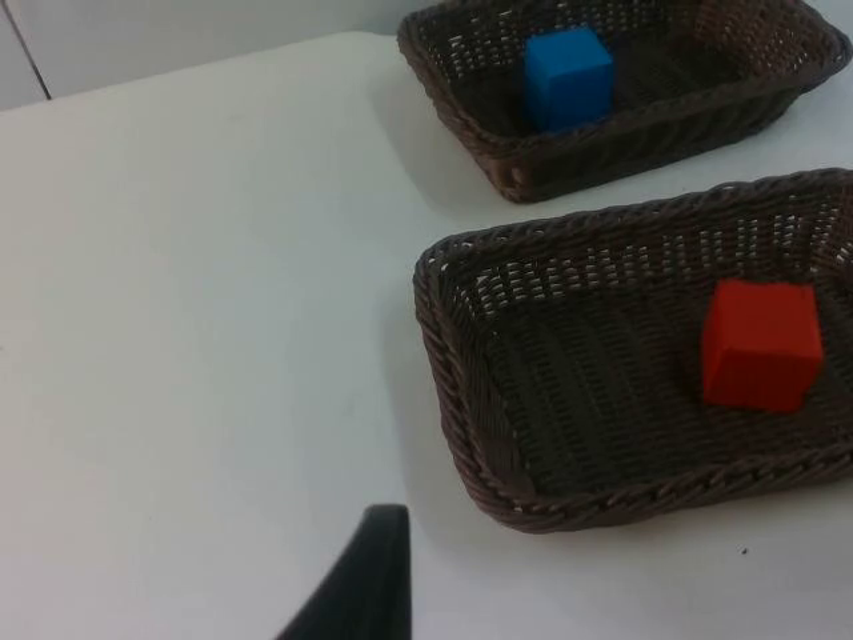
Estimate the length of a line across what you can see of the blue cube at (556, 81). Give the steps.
Actual size ≈ 6.5 cm
Endpoints: (525, 86), (613, 73)
Size in the image = √((613 − 525)² + (86 − 73)²) = 89 px
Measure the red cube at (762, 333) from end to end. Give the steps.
Actual size ≈ 6.7 cm
Endpoints: (756, 408), (767, 283)
Size in the image = √((767 − 756)² + (408 − 283)²) = 125 px
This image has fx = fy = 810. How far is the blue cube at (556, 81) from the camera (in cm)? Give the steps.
Depth = focal length × actual size ÷ size in the image = 810 × 6.5 ÷ 89 = 59.2 cm
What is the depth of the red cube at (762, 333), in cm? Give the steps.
Depth = focal length × actual size ÷ size in the image = 810 × 6.7 ÷ 125 = 43.4 cm
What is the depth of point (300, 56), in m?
0.728
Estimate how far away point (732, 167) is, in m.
0.601
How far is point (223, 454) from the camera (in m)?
0.465
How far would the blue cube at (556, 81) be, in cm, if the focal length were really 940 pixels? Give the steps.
Depth = focal length × actual size ÷ size in the image = 940 × 6.5 ÷ 89 = 68.7 cm
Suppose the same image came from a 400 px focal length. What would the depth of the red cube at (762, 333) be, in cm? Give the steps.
Depth = focal length × actual size ÷ size in the image = 400 × 6.7 ÷ 125 = 21.4 cm
